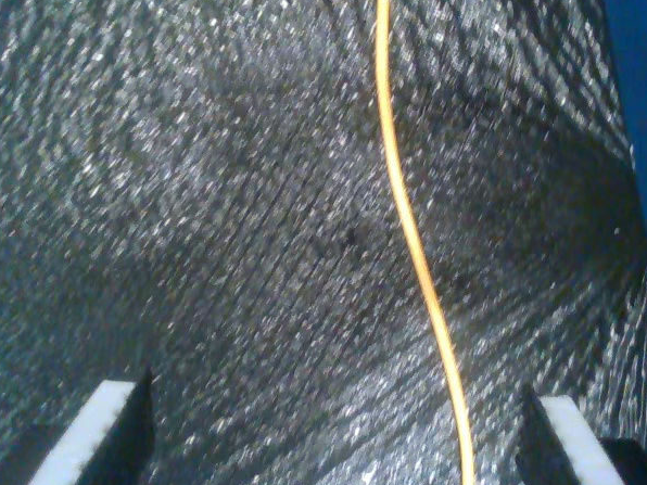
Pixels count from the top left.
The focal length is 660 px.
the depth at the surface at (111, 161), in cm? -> 34.4 centimetres.
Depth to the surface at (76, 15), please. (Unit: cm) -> 34.0 centimetres.
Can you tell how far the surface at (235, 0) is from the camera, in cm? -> 34.3 centimetres.
